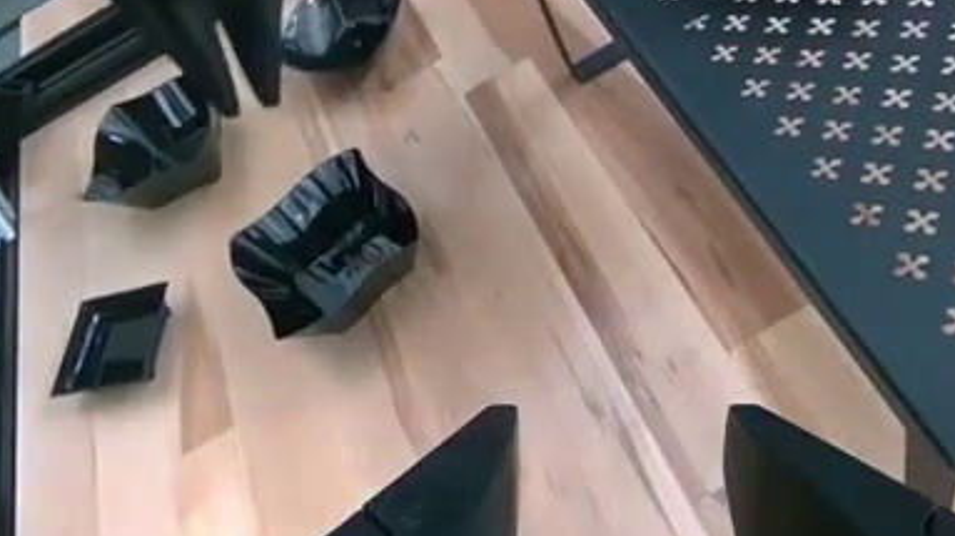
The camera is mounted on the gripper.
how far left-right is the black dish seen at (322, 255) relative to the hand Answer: left by 0.135 meters
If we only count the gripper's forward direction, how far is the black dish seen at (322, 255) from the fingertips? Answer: 0.310 meters
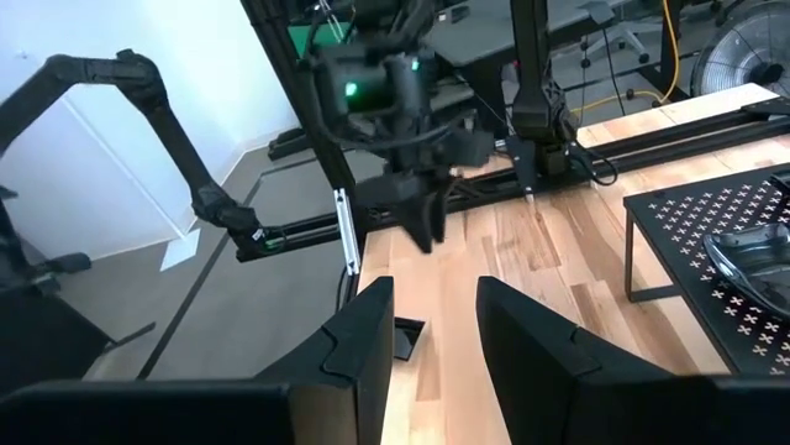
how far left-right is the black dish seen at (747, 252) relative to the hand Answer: right by 0.247 meters
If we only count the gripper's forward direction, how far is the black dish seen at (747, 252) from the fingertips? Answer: 0.174 meters
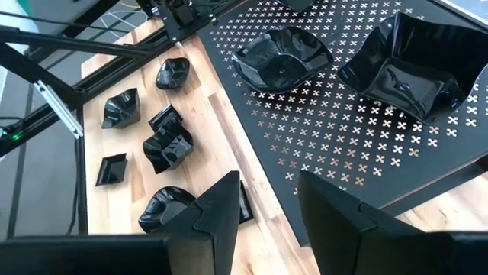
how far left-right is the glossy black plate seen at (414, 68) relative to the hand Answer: right by 0.139 meters
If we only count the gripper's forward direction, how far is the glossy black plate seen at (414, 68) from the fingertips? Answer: 0.134 meters
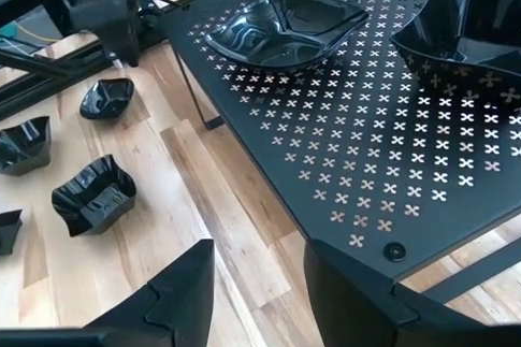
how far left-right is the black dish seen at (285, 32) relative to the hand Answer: right by 0.028 meters
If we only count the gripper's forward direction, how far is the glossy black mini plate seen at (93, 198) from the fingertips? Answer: 0.297 meters
